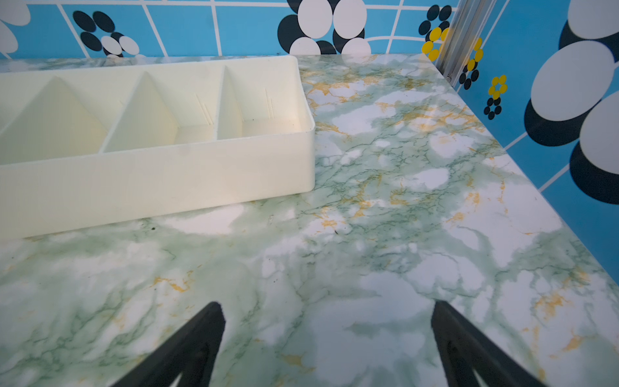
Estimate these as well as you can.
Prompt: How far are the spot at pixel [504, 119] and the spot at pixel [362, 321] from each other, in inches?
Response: 14.6 in

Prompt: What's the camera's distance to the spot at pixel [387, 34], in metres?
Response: 0.395 m

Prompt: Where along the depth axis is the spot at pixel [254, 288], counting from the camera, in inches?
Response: 6.5 in

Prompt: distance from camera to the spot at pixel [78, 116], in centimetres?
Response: 23.0 cm

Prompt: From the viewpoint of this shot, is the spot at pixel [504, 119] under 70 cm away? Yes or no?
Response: Yes

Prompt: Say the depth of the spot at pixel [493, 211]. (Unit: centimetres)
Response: 20.6 cm

